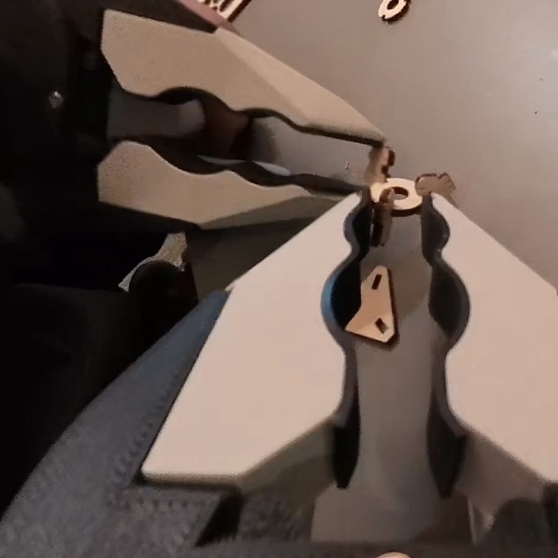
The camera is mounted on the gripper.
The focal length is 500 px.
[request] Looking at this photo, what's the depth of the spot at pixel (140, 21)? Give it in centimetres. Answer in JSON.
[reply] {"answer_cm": 17.7}
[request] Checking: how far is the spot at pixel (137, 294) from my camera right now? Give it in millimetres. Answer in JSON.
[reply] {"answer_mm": 308}
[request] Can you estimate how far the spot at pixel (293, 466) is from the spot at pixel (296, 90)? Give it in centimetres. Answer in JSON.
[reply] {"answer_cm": 12.9}
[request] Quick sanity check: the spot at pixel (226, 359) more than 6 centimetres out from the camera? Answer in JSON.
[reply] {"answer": true}
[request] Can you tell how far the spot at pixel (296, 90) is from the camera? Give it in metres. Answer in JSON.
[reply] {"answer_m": 0.165}
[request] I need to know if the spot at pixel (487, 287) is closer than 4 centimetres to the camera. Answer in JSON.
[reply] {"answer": false}
